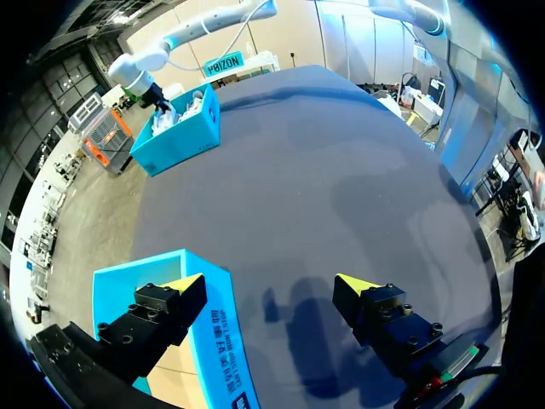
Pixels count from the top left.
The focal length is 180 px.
Q1. the depth at the point at 264,64?
(A) 64 centimetres
(B) 136 centimetres
A1. (B)

Q2. how far is the point at 283,95 from the point at 137,299 in real life
(A) 81 centimetres
(B) 128 centimetres
A2. (A)

Q3. How far back is the point at 116,201 relative to the point at 278,324, as seen by the camera?
(A) 43 centimetres
(B) 169 centimetres
(C) 86 centimetres
A3. (B)

Q4. What distance separates the point at 275,244 from the point at 278,324?
(A) 15 centimetres
(B) 22 centimetres
(C) 7 centimetres
(D) 10 centimetres
A4. (A)

